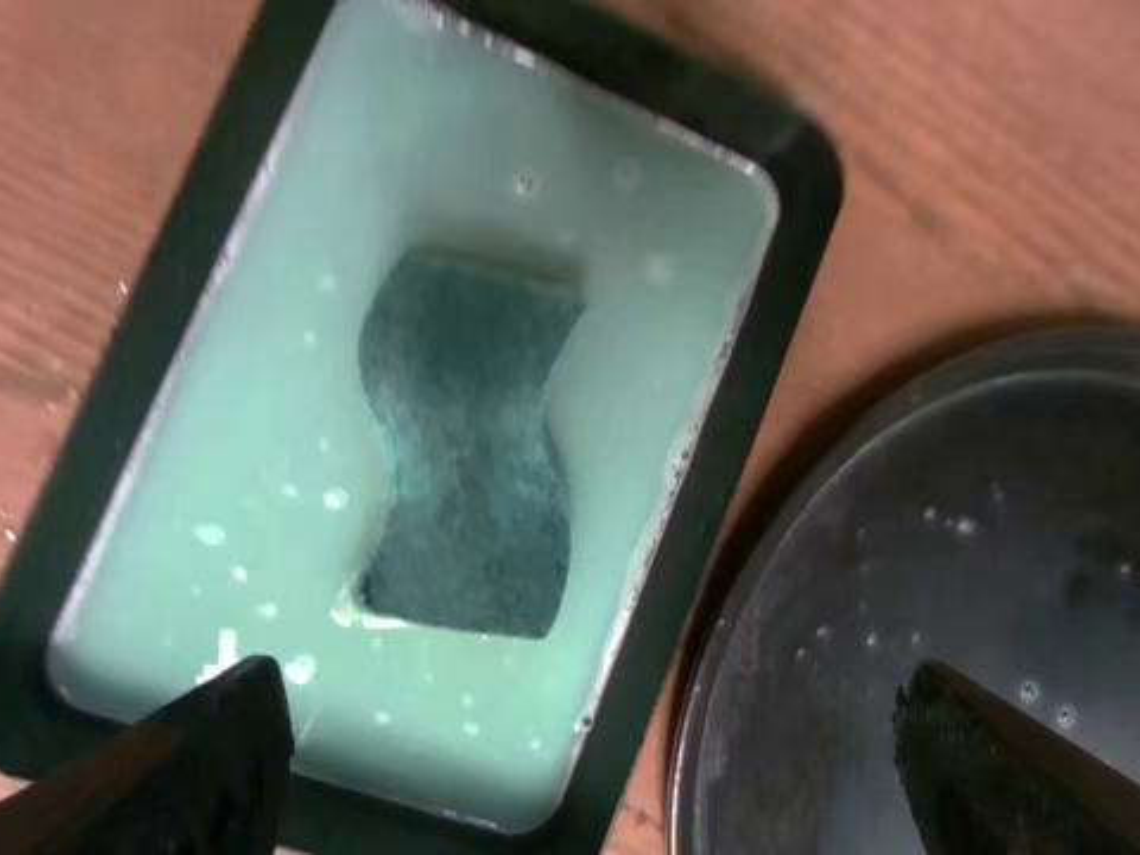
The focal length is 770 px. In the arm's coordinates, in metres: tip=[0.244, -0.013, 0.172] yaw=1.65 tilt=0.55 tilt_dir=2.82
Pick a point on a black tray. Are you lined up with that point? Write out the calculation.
Black tray: at (27, 732)
Spot straight below the gripper: (477, 558)
Gap right in the picture ≈ -0.126 m
Gap up in the picture ≈ -0.050 m
Picture right, in the arm's axes = (cos(yaw), sin(yaw)) = (cos(1.65), sin(1.65)) = (-0.079, 0.997)
Picture up, in the arm's axes = (-sin(yaw), cos(yaw)) = (-0.997, -0.079)
Move = gap right × picture right + gap up × picture up = -0.126 × (-0.079, 0.997) + (-0.050) × (-0.997, -0.079) = (0.060, -0.122) m
Goal = tip + move = (0.244, -0.013) + (0.060, -0.122) = (0.304, -0.135) m
Length of the move = √(0.060² + (-0.122)²) = 0.136 m
Lined up (within 0.02 m)? 0.136 ≥ 0.02, so no
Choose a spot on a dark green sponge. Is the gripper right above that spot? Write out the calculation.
Dark green sponge: at (471, 321)
Spot straight below the gripper: (477, 558)
Gap right in the picture ≈ -0.003 m
Gap up in the picture ≈ 0.073 m
Picture right, in the arm's axes = (cos(yaw), sin(yaw)) = (cos(1.65), sin(1.65)) = (-0.079, 0.997)
Picture up, in the arm's axes = (-sin(yaw), cos(yaw)) = (-0.997, -0.079)
Move = gap right × picture right + gap up × picture up = -0.003 × (-0.079, 0.997) + 0.073 × (-0.997, -0.079) = (-0.073, -0.009) m
Goal = tip + move = (0.244, -0.013) + (-0.073, -0.009) = (0.171, -0.022) m
Length of the move = √((-0.073)² + (-0.009)²) = 0.074 m
Lined up (within 0.02 m)? 0.074 ≥ 0.02, so no
